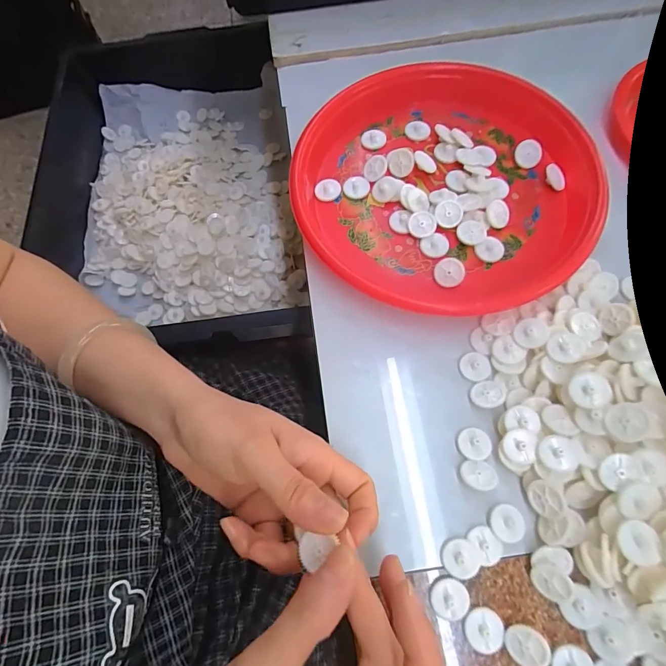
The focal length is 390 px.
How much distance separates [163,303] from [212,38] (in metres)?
0.452

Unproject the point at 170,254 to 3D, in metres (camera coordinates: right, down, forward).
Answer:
(-0.212, -0.102, 0.505)

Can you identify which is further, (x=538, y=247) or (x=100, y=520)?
(x=538, y=247)

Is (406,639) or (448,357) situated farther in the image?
(448,357)

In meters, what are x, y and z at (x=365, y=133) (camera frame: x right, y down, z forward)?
(0.029, -0.178, 0.345)

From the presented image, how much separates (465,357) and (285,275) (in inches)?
12.01

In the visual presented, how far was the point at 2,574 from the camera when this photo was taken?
16.3cm

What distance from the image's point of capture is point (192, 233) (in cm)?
51.3

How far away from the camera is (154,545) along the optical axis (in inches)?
8.95

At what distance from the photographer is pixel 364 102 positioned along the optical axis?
34.5 centimetres

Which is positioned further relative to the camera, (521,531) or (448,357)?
(448,357)

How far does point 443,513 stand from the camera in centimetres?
24.4

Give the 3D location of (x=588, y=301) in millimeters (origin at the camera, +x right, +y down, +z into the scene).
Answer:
(185, -23, 279)

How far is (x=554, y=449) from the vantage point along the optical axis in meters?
0.229

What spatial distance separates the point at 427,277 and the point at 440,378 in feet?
0.259

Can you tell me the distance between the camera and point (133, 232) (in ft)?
1.772

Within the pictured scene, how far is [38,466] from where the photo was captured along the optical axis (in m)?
0.183

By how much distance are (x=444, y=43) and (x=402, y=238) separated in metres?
0.237

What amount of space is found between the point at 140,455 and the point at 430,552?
189 millimetres

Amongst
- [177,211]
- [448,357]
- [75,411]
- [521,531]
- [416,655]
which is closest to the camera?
[416,655]

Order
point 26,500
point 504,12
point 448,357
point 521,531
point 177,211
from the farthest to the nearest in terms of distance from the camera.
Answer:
point 177,211
point 504,12
point 448,357
point 521,531
point 26,500

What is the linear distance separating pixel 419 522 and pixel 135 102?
0.745 meters

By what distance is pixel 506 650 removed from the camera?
0.216 meters
